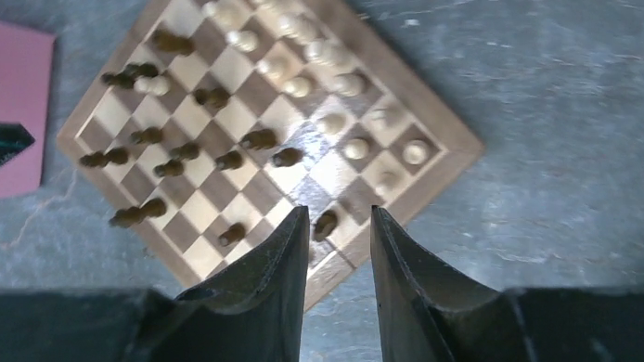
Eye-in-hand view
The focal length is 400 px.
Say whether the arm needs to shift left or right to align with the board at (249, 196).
Left.
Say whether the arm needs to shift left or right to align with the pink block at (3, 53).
Left.
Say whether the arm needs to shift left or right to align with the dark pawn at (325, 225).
Left.
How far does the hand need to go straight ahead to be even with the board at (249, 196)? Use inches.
5 inches.
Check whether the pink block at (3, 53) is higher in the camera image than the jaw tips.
Yes.
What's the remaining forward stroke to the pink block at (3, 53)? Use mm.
230 millimeters.
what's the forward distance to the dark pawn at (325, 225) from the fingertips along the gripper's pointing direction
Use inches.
4 inches.
